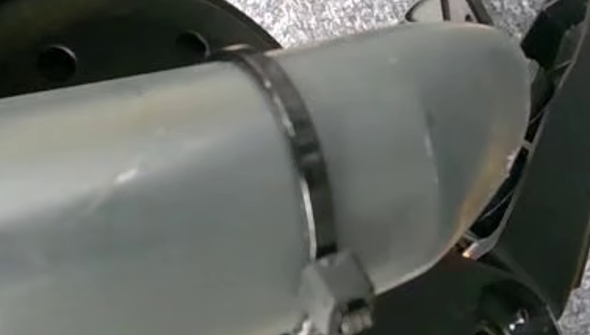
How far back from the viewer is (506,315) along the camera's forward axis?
0.267 metres

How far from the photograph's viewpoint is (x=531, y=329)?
268 millimetres

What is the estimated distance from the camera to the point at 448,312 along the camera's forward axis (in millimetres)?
238

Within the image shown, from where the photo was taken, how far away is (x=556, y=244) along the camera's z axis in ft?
0.975

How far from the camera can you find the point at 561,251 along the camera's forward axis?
298 mm
